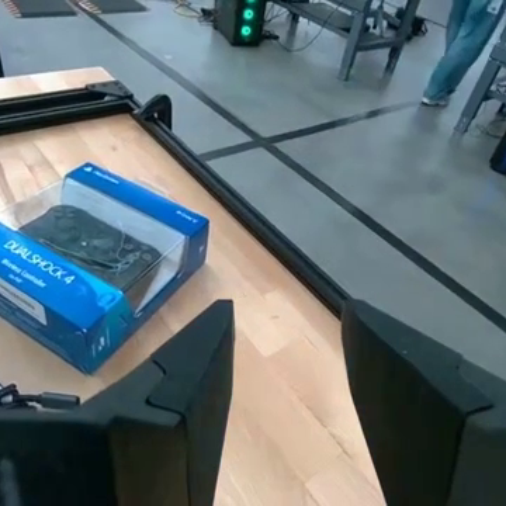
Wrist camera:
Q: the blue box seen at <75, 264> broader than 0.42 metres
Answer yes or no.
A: no
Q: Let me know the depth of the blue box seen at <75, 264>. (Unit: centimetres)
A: roughly 41.5 centimetres
